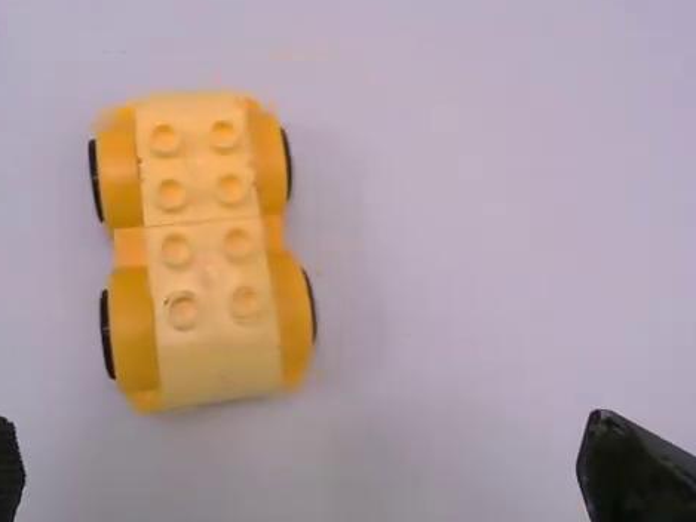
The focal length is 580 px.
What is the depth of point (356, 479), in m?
0.186
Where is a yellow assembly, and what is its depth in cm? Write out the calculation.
Pixel: (208, 309)
Endpoints: (174, 93), (219, 400)
Span in pixels = √((219 - 174)² + (400 - 93)²) = 310 px
Physical span ≈ 8.9 cm
Distance = focal length · physical span / span in pixels = 580 · 8.9 / 310 = 16.7 cm
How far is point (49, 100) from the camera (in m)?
0.201
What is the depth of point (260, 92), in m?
0.217
